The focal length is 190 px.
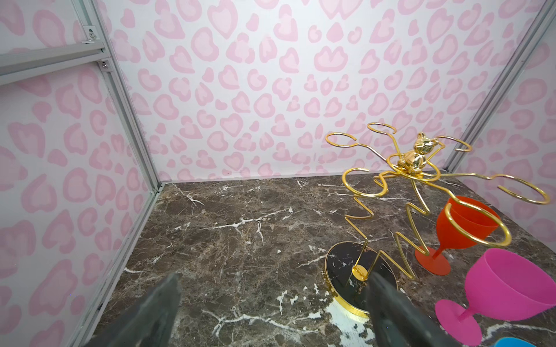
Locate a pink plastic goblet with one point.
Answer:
(512, 288)

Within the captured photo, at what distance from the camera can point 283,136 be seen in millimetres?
689

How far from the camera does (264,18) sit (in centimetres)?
50.6

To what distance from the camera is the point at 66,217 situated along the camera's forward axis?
1.293 feet

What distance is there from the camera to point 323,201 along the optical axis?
0.641 metres

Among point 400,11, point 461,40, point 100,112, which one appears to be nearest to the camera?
point 100,112

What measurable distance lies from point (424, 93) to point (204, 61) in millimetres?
718

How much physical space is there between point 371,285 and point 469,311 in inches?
18.49

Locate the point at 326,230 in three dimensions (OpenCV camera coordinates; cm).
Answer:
(15.8, 15.2, 55.4)

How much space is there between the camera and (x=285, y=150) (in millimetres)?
719

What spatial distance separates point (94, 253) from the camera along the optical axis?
0.460 meters

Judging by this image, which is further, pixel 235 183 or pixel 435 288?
pixel 235 183

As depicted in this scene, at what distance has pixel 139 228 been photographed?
54.9 cm

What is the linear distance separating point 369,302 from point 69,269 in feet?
1.852

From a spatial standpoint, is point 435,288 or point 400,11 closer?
point 435,288

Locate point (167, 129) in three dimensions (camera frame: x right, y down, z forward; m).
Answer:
(-0.333, -0.131, 0.630)

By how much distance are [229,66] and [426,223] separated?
72.5 centimetres

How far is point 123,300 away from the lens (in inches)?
15.85
